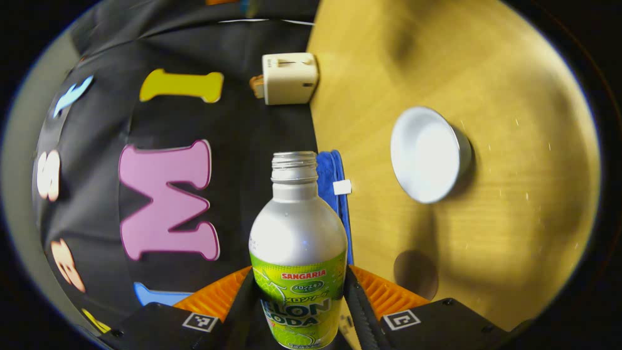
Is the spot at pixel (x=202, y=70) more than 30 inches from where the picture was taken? No
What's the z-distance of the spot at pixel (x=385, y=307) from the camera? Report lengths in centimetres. The spot at pixel (x=385, y=307) sits about 7.3 centimetres away.
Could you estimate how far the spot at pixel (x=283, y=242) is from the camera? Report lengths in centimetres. Close to 9.0 centimetres.
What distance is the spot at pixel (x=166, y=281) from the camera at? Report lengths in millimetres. Somewhere near 346 millimetres.
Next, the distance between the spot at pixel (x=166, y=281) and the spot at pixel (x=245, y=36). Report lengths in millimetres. Just about 863 millimetres.
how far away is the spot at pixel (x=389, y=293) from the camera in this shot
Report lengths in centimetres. Somewhere near 8.6 centimetres.
